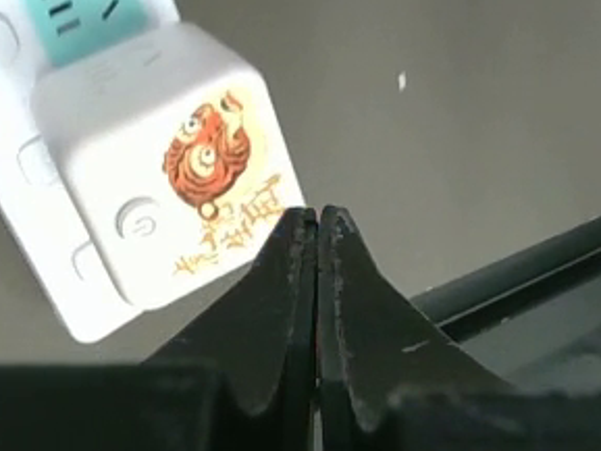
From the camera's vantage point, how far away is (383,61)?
0.36 metres

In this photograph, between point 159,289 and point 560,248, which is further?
point 560,248

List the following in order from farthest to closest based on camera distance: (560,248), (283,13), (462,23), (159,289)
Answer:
(560,248) > (462,23) > (283,13) > (159,289)

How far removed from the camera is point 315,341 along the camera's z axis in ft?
0.29

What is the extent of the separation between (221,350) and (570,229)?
43.5 cm

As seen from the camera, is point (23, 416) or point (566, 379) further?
point (566, 379)

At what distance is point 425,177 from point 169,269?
0.677 ft

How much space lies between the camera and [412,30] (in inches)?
14.14

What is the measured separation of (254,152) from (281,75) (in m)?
0.12

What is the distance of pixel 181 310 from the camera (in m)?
0.35

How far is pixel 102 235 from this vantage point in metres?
0.21

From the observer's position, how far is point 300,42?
1.079ft

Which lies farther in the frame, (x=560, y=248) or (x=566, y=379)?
(x=566, y=379)

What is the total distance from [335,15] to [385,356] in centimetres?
27.0

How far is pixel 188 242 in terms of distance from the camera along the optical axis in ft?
0.72

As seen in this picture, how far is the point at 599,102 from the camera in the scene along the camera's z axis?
0.46 m

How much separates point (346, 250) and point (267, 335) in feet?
0.11

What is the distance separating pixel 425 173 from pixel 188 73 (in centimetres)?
21.0

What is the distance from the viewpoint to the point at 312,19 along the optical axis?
0.33 m

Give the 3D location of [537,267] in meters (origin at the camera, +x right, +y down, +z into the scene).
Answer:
(0.140, 0.024, 0.483)

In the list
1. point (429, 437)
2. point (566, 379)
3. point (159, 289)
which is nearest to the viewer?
point (429, 437)

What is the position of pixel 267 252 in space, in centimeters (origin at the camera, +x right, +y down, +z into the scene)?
(-0.5, 0.4, 12.0)

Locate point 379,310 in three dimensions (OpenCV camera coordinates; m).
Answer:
(0.009, 0.010, 0.096)
